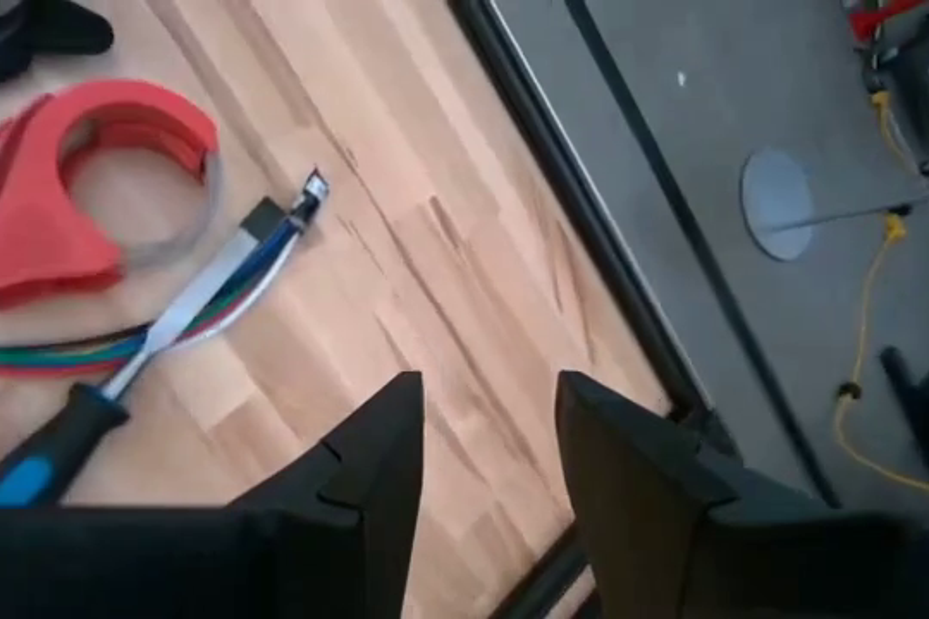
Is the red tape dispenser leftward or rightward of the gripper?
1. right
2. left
2
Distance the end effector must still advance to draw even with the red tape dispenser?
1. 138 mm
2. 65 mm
1
